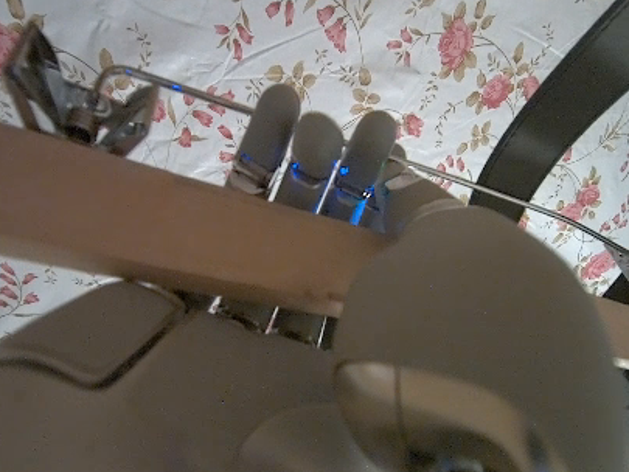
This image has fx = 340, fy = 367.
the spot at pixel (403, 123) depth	0.56m
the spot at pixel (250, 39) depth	0.46m
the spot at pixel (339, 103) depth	0.52m
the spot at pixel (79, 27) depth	0.40m
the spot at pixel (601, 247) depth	0.81m
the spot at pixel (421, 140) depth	0.58m
